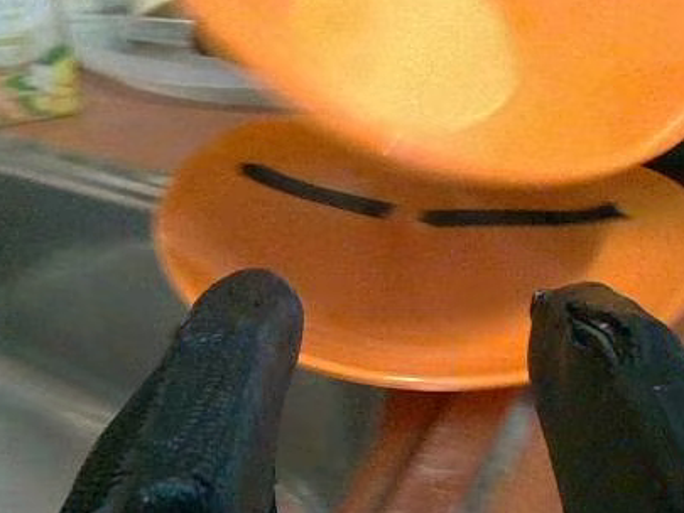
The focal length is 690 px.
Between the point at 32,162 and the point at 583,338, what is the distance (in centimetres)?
37.1

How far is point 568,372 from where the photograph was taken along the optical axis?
8.8 centimetres

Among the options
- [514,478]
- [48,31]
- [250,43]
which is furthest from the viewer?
[48,31]

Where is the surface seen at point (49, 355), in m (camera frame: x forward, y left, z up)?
(0.435, 0.186, -0.063)

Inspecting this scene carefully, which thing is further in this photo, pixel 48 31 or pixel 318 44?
pixel 48 31

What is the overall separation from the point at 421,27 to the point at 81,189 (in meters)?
0.202

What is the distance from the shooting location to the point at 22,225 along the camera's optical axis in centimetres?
38.6

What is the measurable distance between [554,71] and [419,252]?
0.086 m

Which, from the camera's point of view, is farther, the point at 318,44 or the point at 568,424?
the point at 318,44

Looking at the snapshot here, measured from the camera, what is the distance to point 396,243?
0.280 meters

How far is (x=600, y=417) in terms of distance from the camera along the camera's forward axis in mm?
77

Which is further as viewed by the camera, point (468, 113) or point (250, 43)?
point (468, 113)

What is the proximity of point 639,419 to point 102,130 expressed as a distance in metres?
0.431

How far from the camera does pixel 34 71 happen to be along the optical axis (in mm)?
440

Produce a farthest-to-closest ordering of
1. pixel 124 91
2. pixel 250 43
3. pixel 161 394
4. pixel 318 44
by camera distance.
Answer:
pixel 124 91
pixel 318 44
pixel 250 43
pixel 161 394

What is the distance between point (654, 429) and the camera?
0.067 m

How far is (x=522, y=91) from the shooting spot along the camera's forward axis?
0.255 metres

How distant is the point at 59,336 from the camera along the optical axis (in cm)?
42.1

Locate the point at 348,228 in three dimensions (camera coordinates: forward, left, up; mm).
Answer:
(290, -3, 12)

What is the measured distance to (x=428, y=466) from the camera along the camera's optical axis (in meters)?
0.191

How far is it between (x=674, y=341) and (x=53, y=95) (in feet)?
1.497

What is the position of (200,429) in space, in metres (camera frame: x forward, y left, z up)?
(0.065, 0.014, -0.017)
